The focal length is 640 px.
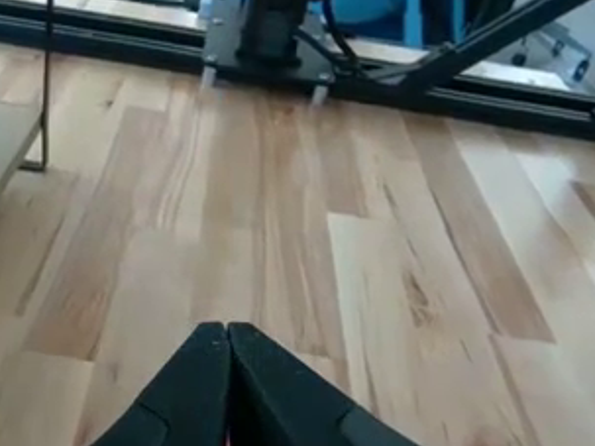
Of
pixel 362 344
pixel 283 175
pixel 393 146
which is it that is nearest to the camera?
pixel 362 344

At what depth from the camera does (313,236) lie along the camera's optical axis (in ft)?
1.46

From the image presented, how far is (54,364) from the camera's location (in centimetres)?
29.9

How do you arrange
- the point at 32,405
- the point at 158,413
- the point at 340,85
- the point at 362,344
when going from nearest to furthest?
the point at 158,413 → the point at 32,405 → the point at 362,344 → the point at 340,85

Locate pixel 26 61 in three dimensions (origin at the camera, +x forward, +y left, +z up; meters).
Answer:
(0.565, 0.253, 0.152)

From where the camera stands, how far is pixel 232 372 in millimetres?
85

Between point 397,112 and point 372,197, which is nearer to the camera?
point 372,197

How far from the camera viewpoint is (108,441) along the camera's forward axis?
0.06 meters

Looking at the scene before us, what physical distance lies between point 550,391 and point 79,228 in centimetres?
28.9

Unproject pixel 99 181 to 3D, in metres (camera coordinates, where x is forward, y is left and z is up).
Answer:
(0.438, 0.141, 0.030)

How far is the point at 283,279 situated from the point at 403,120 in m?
0.29

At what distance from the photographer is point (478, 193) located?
553 millimetres

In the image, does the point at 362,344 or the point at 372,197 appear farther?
the point at 372,197

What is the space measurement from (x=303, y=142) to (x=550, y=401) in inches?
11.08

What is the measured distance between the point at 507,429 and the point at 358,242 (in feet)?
0.51

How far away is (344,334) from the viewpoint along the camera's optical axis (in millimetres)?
373

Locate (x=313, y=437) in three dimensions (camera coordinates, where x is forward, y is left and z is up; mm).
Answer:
(68, -1, -22)

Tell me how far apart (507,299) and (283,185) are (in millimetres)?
172

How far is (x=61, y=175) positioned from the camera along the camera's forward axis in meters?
0.43

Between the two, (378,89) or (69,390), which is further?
(378,89)

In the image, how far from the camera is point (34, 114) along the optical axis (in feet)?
1.31

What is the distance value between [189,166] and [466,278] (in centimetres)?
21.0

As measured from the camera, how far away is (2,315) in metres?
0.32
